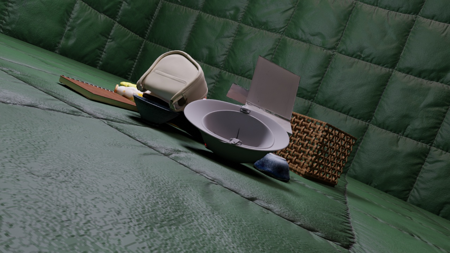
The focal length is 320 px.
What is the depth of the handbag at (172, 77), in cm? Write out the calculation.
Edges: (157, 57), (204, 98)
Actual size ≈ 18.5 cm
Size in the image = √((204 − 157)² + (98 − 57)²) = 62 px
Distance from the camera = focal length × actual size / size in the image = 320 × 18.5 / 62 = 95.5 cm
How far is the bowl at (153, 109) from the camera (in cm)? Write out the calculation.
Edges: (133, 96), (179, 114)
Actual size ≈ 13.7 cm
Size in the image = √((179 − 133)² + (114 − 96)²) = 49 px
Distance from the camera = focal length × actual size / size in the image = 320 × 13.7 / 49 = 89.5 cm
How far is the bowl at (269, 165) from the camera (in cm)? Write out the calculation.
Edges: (253, 163), (289, 179)
Actual size ≈ 11.0 cm
Size in the image = √((289 − 253)² + (179 − 163)²) = 39 px
Distance from the camera = focal length × actual size / size in the image = 320 × 11.0 / 39 = 90.3 cm
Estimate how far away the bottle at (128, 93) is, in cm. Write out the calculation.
Edges: (116, 84), (141, 97)
Actual size ≈ 10.0 cm
Size in the image = √((141 − 116)² + (97 − 84)²) = 28 px
Distance from the camera = focal length × actual size / size in the image = 320 × 10.0 / 28 = 114.3 cm
